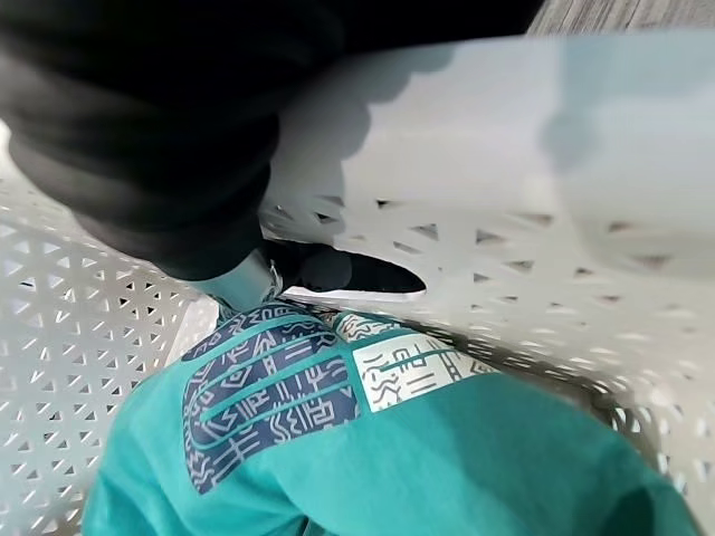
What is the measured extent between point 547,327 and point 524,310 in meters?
0.012

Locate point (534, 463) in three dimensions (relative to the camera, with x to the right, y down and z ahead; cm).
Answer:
(4.7, 4.3, 8.5)

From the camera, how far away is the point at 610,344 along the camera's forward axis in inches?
3.43

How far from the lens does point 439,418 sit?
8.9 cm

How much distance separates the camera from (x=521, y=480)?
3.18 inches

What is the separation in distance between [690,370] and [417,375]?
0.064 m

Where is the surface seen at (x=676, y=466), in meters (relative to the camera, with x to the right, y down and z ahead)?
(0.098, 0.053, 0.101)

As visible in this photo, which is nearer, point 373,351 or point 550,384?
point 373,351

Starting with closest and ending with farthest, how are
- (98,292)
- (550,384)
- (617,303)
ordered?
(617,303)
(550,384)
(98,292)

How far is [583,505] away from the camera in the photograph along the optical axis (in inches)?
3.22

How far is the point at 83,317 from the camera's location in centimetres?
19.8

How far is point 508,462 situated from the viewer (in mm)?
83

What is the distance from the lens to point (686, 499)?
0.300 feet

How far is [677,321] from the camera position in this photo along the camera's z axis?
63 millimetres

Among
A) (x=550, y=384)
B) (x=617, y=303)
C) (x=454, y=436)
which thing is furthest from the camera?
(x=550, y=384)

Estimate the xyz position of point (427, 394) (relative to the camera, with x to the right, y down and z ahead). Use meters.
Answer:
(0.023, 0.029, 0.094)

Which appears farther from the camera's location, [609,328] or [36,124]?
[609,328]

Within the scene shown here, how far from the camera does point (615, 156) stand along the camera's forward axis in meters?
0.038

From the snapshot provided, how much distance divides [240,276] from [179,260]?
23 millimetres

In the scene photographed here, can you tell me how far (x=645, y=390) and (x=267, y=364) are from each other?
119 millimetres

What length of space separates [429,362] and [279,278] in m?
0.050

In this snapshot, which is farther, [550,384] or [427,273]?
[550,384]

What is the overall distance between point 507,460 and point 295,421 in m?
0.053
